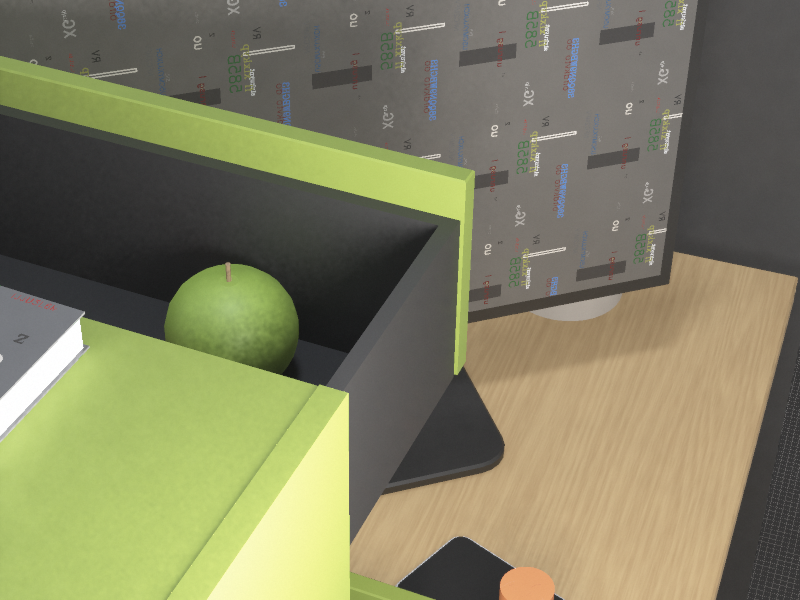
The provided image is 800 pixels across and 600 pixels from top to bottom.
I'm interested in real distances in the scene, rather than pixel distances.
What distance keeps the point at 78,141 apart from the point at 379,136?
0.947ft

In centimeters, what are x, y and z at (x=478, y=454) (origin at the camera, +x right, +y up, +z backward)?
(5.7, -11.3, -121.6)

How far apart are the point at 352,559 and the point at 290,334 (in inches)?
14.24

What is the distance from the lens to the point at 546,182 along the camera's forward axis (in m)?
1.173

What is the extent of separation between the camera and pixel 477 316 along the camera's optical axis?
4.034ft

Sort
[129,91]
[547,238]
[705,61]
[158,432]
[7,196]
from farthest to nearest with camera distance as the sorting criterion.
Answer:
[705,61] → [547,238] → [7,196] → [129,91] → [158,432]

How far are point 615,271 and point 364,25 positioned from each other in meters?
0.308

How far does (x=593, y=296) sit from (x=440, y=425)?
5.95 inches

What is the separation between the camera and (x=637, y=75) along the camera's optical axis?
3.746 feet

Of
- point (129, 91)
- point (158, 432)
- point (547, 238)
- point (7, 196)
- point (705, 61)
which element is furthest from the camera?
point (705, 61)

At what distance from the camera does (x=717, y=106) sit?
1.437 meters

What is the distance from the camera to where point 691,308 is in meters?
1.372

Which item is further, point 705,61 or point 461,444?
point 705,61

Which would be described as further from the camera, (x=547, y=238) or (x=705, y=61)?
(x=705, y=61)

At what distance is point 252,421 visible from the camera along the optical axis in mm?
631

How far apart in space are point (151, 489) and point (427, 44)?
0.537 meters

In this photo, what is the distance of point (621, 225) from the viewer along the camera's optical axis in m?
1.220

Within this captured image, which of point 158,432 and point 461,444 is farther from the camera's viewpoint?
point 461,444

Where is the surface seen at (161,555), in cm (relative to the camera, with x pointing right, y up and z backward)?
(-8.3, -8.8, -57.6)

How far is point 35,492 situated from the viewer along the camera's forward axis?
600mm

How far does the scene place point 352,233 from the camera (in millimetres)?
823

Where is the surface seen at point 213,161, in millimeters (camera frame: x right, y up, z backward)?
(-94, 70, -839)

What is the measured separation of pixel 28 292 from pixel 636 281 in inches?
20.42
